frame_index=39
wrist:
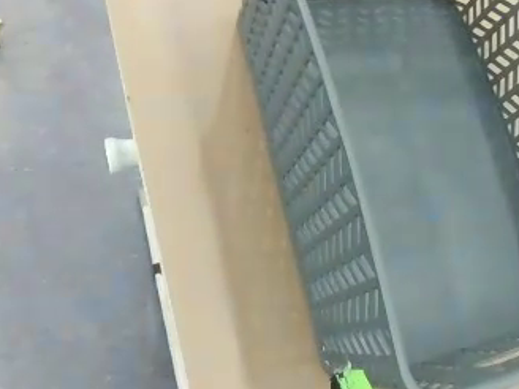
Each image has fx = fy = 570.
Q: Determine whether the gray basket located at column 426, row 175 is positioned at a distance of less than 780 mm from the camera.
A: Yes
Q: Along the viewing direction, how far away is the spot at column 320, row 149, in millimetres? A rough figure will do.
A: 302 mm
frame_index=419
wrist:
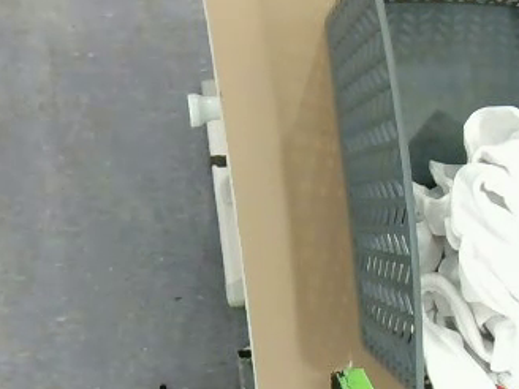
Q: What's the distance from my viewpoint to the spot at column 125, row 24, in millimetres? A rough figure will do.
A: 1282 mm
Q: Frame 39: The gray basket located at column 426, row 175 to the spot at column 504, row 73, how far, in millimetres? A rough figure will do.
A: 115 mm
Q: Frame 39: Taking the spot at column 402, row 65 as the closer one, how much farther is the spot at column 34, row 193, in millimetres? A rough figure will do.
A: 774 mm
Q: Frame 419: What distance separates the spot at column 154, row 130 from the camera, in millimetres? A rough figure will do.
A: 1286 mm
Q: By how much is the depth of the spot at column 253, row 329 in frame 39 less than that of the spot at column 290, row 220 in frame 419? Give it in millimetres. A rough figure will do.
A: 79 mm
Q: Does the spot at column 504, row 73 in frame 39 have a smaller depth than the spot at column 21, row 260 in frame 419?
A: Yes
